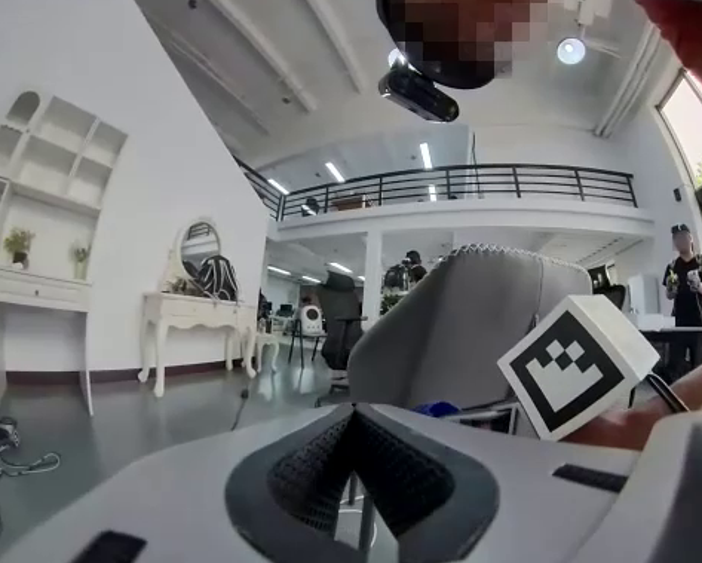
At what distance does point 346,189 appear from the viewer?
4.888m

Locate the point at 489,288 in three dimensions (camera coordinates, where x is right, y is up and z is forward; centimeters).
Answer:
(16.4, -0.8, 24.3)

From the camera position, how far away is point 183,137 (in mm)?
1719

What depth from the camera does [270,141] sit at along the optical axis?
19.424 ft

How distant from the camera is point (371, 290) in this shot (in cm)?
394.3

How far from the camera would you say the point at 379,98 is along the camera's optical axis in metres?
4.665

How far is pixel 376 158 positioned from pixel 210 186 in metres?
5.316

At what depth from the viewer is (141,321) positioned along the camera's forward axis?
1458mm

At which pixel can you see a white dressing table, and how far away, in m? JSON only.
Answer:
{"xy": [196, 320], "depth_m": 1.592}

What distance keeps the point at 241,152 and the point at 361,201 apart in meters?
4.905

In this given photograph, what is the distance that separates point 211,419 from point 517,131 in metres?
6.655

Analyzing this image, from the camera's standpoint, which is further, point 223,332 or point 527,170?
point 527,170

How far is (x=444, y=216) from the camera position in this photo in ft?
12.237

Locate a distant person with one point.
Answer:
(690,281)

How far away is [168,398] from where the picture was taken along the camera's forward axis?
122.8 cm

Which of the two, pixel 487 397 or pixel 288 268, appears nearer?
pixel 487 397

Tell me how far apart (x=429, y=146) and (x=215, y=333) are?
20.846 feet

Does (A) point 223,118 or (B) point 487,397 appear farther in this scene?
(A) point 223,118

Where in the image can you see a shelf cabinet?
(25, 192)

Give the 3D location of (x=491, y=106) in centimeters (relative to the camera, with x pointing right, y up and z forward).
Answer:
(305.2, 384.5, 373.1)
